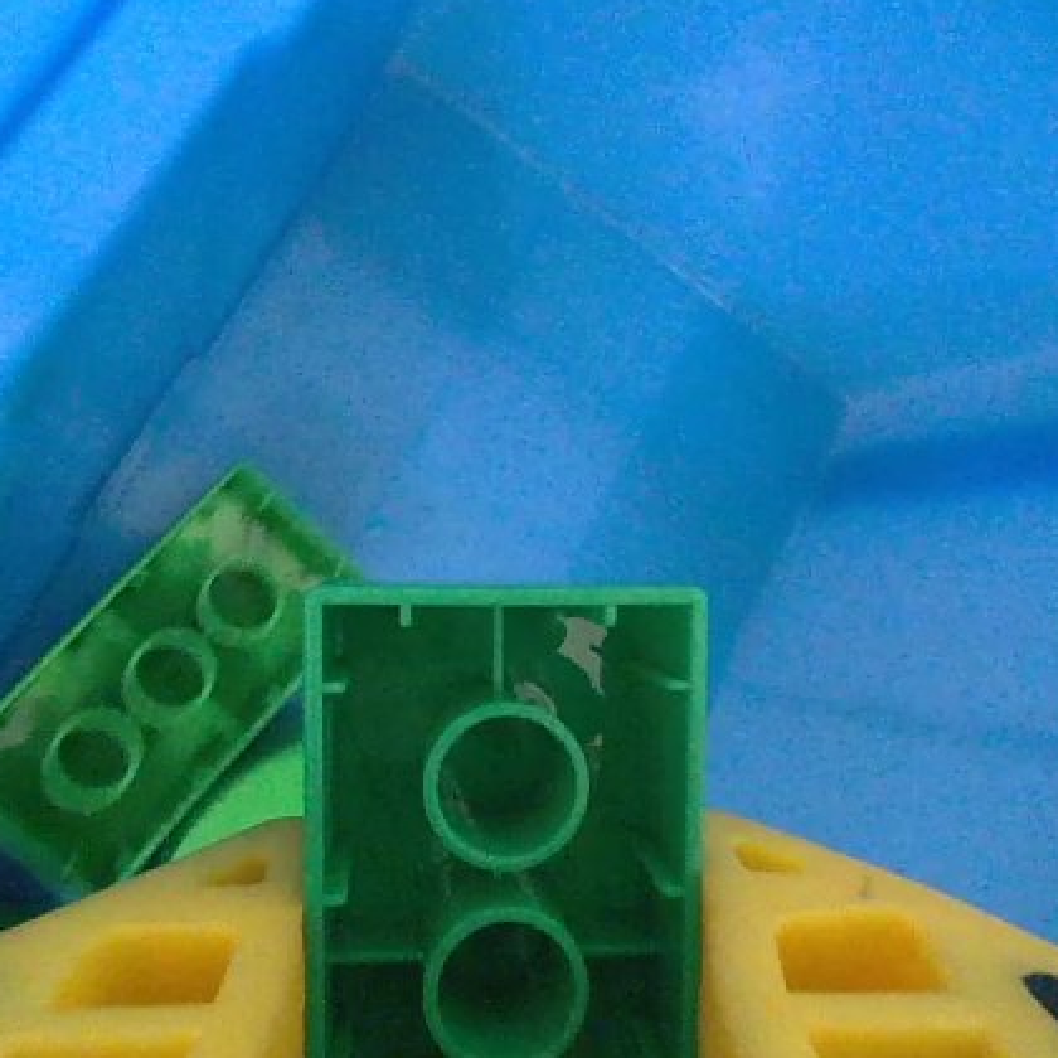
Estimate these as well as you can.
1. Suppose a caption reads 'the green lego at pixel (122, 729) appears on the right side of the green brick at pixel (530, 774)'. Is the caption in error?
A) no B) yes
B
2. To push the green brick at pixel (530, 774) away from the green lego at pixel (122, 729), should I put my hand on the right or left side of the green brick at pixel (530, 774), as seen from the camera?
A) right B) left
B
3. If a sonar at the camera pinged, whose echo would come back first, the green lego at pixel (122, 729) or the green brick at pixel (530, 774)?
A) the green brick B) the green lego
A
